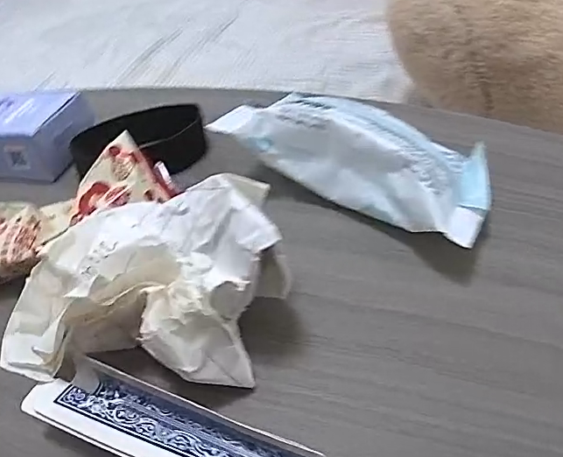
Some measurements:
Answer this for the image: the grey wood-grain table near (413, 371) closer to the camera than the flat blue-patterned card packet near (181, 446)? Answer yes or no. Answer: no
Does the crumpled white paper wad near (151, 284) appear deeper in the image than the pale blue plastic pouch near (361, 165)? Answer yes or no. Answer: no
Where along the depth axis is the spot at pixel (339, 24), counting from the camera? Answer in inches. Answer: It's 26.5 inches away.
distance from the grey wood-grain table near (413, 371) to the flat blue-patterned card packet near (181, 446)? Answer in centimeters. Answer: Estimated: 7.6 centimeters.
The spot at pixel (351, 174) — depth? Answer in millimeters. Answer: Maybe 209 millimeters.
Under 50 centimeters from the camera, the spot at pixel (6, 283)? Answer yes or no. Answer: yes
